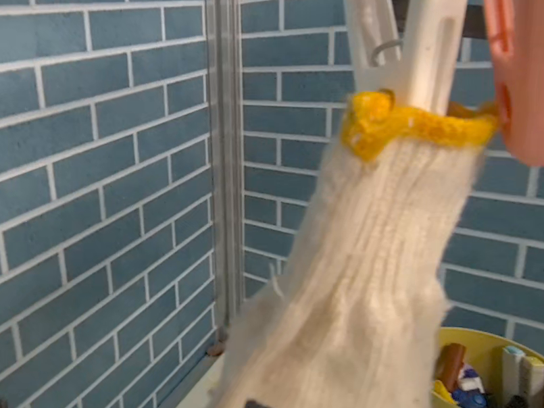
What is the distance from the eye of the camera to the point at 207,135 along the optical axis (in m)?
0.633

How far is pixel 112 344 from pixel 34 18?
34.4 centimetres

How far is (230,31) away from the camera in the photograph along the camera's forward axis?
0.594 m

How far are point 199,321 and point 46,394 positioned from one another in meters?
0.294

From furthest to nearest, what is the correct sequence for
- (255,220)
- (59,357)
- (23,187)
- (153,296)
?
1. (255,220)
2. (153,296)
3. (59,357)
4. (23,187)

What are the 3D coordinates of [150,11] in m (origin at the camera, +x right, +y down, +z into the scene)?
(-0.132, -0.198, 0.474)

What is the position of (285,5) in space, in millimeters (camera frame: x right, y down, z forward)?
(13, -228, 575)

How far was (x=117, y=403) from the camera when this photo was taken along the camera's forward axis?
533mm

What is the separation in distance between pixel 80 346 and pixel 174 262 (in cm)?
17.9

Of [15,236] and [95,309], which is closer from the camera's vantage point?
[15,236]

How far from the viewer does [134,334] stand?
0.545 metres

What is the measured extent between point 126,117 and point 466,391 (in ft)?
1.285

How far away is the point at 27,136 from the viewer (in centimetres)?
34.6

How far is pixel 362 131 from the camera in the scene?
0.536ft

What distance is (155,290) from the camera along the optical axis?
57.1cm

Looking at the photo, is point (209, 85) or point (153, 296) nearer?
point (153, 296)

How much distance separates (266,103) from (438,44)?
471mm

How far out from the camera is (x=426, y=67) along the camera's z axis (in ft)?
0.532

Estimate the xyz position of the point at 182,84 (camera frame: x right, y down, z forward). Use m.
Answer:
(-0.112, -0.139, 0.557)

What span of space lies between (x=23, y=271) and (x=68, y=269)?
57 mm

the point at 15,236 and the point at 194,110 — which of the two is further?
the point at 194,110

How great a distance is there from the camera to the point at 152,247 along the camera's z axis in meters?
0.552

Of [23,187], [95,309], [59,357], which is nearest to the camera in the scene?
[23,187]
